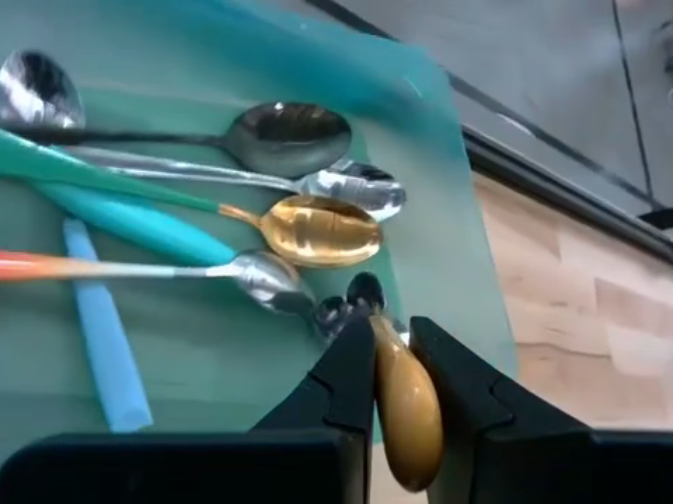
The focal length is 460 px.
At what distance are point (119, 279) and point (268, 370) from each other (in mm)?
80

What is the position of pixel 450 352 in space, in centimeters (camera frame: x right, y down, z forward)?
(2.1, 1.9, 8.4)

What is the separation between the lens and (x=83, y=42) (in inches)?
8.00

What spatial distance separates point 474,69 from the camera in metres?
2.156

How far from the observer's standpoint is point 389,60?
24.7 centimetres

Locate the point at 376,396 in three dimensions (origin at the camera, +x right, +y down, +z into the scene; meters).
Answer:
(0.007, 0.025, 0.077)

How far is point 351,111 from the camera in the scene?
0.276 meters

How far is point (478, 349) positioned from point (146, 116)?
0.248 meters

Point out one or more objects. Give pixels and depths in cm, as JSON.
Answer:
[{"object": "gold utensil", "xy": [404, 406], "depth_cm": 7.0}]

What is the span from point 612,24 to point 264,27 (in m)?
4.083

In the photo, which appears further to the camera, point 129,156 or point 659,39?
point 659,39

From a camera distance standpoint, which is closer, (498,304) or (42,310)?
(42,310)

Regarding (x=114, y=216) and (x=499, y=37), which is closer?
(x=114, y=216)

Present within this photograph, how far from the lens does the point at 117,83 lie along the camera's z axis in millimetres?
211

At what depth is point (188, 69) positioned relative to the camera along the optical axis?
0.744 feet

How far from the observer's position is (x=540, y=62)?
99.85 inches

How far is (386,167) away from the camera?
306mm

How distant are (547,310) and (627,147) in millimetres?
3144
